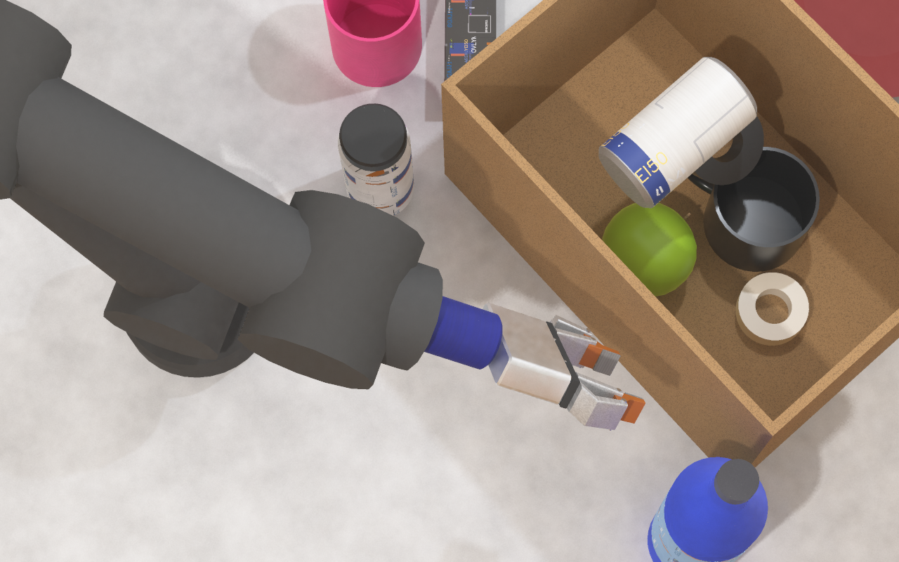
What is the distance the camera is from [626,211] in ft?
5.505

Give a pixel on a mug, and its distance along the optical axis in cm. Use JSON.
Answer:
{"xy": [761, 212], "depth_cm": 174.2}

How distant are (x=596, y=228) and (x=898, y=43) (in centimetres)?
33.2

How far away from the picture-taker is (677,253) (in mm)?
1658

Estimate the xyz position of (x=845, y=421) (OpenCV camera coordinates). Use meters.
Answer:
(0.345, 0.122, 1.696)

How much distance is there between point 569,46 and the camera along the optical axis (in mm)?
1696

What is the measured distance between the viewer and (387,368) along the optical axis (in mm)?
1713

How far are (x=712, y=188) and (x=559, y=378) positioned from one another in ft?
1.238

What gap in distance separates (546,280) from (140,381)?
369mm

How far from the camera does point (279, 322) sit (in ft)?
4.430

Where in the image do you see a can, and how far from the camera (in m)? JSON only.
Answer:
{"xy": [678, 132], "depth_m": 1.563}

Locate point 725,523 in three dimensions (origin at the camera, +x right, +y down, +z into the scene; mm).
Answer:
(205, 179, 1444)

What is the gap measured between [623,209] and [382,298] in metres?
0.381

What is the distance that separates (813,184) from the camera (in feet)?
5.491

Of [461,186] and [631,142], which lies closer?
[631,142]

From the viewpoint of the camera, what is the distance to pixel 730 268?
1.732m

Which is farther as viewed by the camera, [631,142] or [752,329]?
[752,329]

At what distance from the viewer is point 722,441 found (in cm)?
160.9
